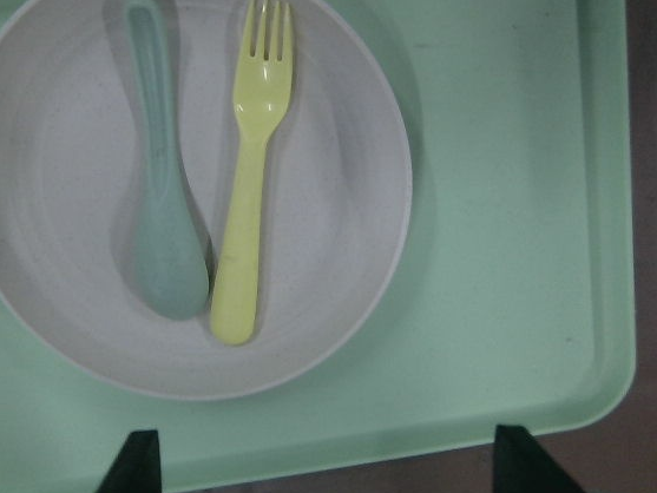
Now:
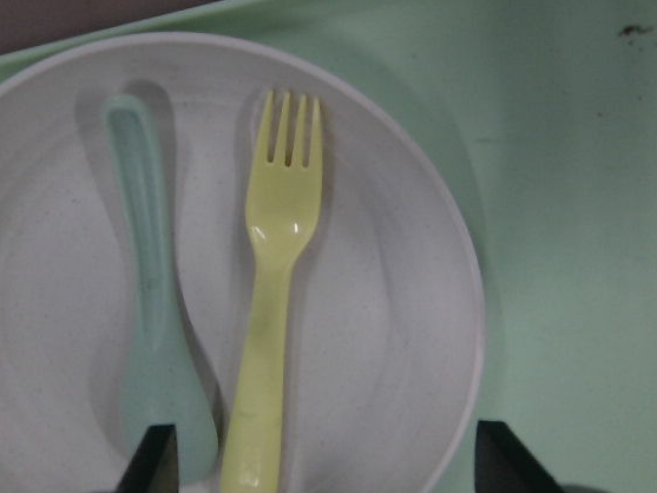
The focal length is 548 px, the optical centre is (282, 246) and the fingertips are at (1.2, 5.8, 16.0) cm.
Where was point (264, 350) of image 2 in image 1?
[245, 206]
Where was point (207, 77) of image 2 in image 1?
out of view
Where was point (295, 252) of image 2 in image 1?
[270, 130]
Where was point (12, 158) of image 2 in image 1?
[54, 47]
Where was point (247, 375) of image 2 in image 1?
[231, 225]
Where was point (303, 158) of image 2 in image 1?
[278, 53]
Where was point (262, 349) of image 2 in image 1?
[243, 205]
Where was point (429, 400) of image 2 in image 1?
[372, 249]
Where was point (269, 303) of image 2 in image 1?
[249, 169]
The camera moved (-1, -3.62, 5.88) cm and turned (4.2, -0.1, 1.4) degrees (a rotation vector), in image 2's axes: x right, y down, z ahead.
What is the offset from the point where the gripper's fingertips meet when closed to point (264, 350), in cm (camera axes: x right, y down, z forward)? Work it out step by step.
Match in image 1: (245, 206)
Lens distortion: small
Corrected for the turn = (245, 206) rotated by (-4.2, 0.1, -1.4) degrees = (246, 247)
Parallax in y = 247 − 350 = -103 px
Pixels from centre = 247 − 246 = 1 px
Depth = (focal length × move down − pixels from centre × move ahead) ÷ parallax = (548 × (-3.62) − 1 × 5.88) ÷ (-103) = (-1983.76 − 5.88) ÷ (-103) = -1989.64 ÷ (-103) = 19.3 cm
Right of the camera = (x − centre x) × depth ÷ focal length = (264 − 282) × 19.3 ÷ 548 = -0.6 cm
Down from the camera = (y − centre y) × depth ÷ focal length = (350 − 246) × 19.3 ÷ 548 = 3.7 cm
From the fingertips = (right, down, depth) − fingertips = (-0.6, 3.7, 19.3) − (1.2, 5.8, 16.0) = (-1.8, -2.1, 3.3) cm
Between the fingers? no
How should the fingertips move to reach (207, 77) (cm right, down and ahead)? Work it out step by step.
Match in image 1: out of view, so can't triangulate
Depth by eye ≈ 17.3 cm
Right of the camera = (x − centre x) × depth ÷ focal length = (207 − 282) × 17.3 ÷ 548 = -2.4 cm
Down from the camera = (y − centre y) × depth ÷ focal length = (77 − 246) × 17.3 ÷ 548 = -5.3 cm
From the fingertips = (right, down, depth) − fingertips = (-2.4, -5.3, 17.3) − (1.2, 5.8, 16.0) = (-3.6, -11.1, 1.3) cm
Between the fingers? no
